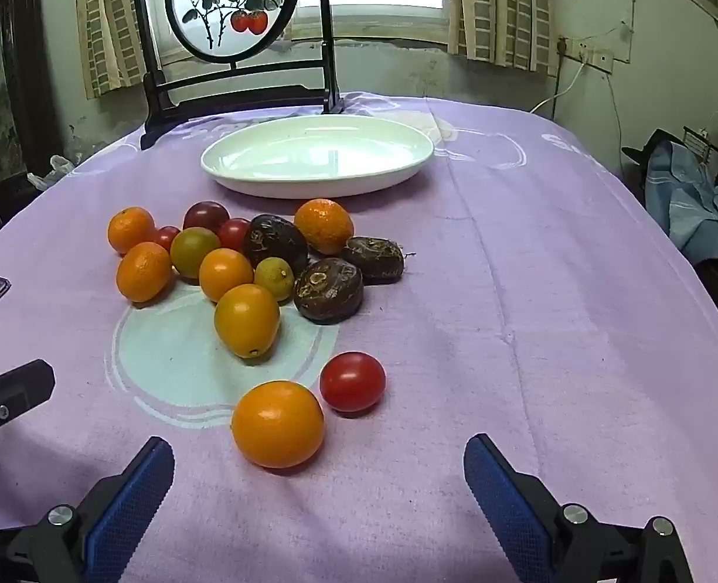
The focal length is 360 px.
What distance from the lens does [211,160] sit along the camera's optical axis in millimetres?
366

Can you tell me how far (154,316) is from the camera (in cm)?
21.9

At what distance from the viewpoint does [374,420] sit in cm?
16.5

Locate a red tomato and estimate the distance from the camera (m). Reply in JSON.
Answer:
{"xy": [351, 380], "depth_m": 0.159}

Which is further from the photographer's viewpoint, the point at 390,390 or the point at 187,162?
the point at 187,162

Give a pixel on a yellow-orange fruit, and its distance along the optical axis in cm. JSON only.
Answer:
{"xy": [278, 424], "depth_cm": 13.1}

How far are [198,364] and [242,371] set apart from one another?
1.10 inches

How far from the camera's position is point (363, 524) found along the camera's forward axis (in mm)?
126

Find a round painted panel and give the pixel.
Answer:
[234, 13]

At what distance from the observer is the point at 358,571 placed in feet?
0.361

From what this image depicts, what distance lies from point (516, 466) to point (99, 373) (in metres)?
0.243

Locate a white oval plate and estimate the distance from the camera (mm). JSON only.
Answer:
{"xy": [317, 154], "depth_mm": 421}

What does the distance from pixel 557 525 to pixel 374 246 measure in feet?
0.645

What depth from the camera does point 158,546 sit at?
109mm

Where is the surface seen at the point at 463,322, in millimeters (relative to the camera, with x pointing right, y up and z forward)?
(65, -18, 216)

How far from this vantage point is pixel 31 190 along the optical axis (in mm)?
1070

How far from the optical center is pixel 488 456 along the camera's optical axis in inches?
3.71

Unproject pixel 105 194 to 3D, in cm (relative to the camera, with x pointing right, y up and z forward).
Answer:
(-33.6, 14.4, 39.0)

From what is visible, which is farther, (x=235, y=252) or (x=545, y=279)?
(x=545, y=279)

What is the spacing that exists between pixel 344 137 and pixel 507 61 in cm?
74.0

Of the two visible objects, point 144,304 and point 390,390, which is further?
point 144,304
